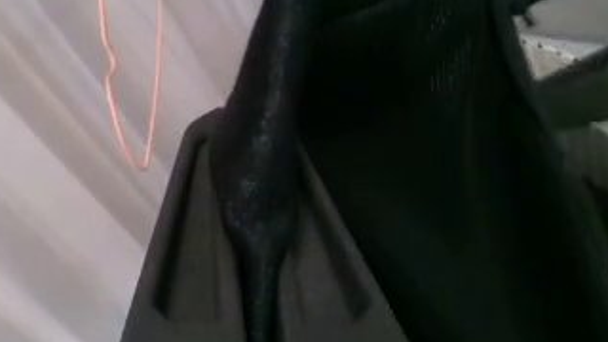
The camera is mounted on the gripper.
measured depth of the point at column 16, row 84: 122cm
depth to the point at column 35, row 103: 128cm
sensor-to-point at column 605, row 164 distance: 126cm
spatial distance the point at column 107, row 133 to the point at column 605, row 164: 104cm
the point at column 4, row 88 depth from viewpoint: 121cm
